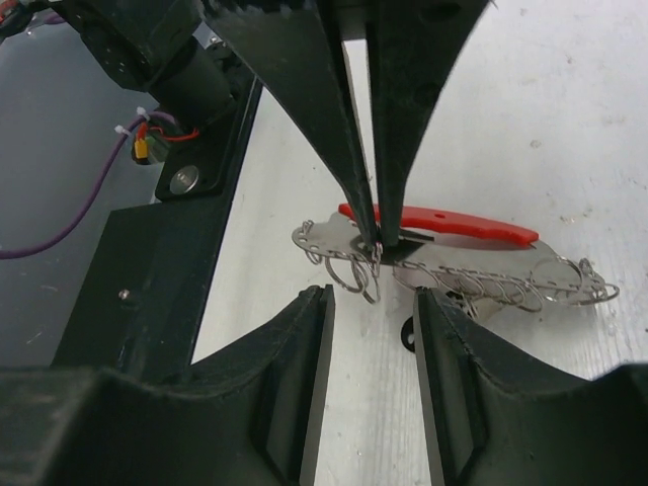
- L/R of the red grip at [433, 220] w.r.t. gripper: Right
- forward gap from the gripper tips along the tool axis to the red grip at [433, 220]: 7.3 centimeters
